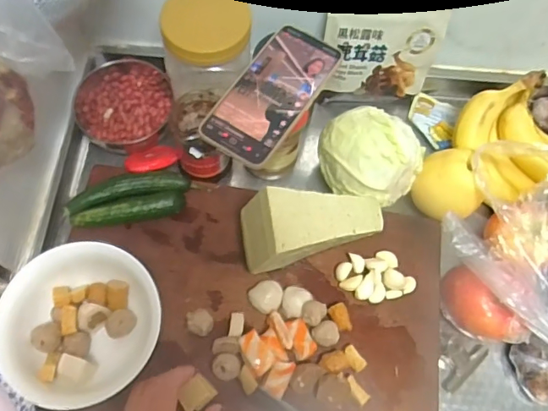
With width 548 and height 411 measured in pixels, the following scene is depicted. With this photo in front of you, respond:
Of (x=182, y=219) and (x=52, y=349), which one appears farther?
(x=182, y=219)

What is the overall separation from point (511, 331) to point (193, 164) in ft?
1.230

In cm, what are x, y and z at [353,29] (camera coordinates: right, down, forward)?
(8.9, -20.0, 55.7)

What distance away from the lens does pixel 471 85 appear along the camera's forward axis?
66.6 centimetres

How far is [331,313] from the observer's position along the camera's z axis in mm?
503

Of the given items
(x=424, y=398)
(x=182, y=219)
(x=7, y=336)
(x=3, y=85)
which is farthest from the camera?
(x=182, y=219)

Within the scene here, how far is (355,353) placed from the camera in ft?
1.613

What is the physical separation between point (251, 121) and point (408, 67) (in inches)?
9.70

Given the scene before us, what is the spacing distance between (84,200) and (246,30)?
0.248 metres

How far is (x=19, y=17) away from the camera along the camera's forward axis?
0.284 meters

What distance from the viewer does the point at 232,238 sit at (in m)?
0.540

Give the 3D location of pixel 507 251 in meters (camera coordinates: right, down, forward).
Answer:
(0.238, 0.047, 0.509)

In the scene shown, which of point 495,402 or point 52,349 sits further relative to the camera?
point 495,402

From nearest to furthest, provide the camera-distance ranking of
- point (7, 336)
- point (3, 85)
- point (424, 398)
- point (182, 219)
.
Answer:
point (3, 85) → point (7, 336) → point (424, 398) → point (182, 219)

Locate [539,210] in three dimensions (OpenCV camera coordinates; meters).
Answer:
(0.263, 0.005, 0.498)

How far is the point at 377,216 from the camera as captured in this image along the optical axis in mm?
512

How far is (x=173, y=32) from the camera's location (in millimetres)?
476

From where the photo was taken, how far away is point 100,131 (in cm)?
57.6

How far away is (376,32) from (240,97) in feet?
0.627

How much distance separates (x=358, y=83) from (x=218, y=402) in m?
0.406

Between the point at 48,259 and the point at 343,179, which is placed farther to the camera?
the point at 343,179

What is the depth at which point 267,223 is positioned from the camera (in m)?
0.457

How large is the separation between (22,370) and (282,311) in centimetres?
25.1
